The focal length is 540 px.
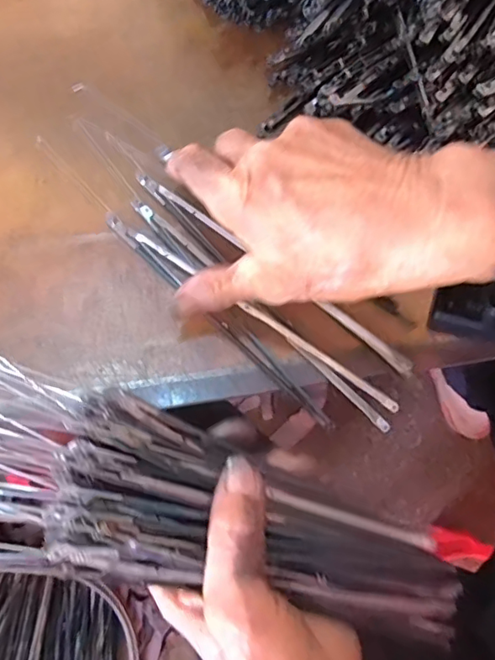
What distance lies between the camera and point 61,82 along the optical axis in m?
0.341

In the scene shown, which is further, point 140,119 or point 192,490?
point 140,119

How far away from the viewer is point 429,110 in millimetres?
308

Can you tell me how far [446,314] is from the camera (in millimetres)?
252

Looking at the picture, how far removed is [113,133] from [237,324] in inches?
5.88

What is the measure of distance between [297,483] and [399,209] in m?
0.140

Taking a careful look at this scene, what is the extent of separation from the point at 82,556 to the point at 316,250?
161mm

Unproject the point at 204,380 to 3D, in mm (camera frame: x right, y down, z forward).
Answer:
(-23, 27, 291)

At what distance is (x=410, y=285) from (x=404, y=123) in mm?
145

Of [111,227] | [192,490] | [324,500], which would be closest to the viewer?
[192,490]

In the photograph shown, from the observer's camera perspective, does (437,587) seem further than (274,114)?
No

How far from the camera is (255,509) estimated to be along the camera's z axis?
23.4 cm

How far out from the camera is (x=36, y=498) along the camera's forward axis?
0.788 ft

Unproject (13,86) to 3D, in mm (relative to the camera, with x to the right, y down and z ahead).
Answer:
(-157, -163, 341)

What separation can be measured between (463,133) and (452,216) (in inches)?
5.13

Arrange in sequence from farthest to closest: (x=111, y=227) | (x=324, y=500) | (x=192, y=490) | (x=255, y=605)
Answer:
(x=111, y=227)
(x=324, y=500)
(x=192, y=490)
(x=255, y=605)

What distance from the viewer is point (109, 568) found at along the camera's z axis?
0.231 m

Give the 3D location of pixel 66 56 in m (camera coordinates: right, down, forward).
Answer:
(-0.123, -0.187, 0.349)

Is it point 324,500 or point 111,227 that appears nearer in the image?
point 324,500

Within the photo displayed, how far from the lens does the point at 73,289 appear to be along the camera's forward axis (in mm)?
302

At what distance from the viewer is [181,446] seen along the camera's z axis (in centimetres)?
26.1

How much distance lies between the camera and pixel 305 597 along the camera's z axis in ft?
0.836

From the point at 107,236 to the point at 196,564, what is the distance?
181mm
